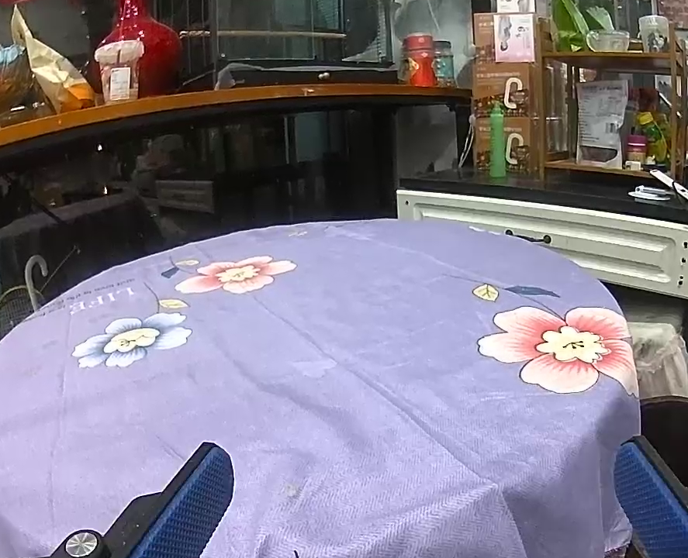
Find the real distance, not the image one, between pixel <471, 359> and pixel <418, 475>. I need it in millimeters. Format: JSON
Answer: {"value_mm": 146}
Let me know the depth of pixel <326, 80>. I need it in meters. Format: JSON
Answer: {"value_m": 1.148}
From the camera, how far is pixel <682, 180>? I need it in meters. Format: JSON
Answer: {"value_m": 0.882}
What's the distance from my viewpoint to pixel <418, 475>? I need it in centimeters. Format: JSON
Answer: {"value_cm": 24.7}
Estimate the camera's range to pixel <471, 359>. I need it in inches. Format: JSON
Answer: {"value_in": 14.6}
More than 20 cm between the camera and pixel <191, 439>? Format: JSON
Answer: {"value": true}
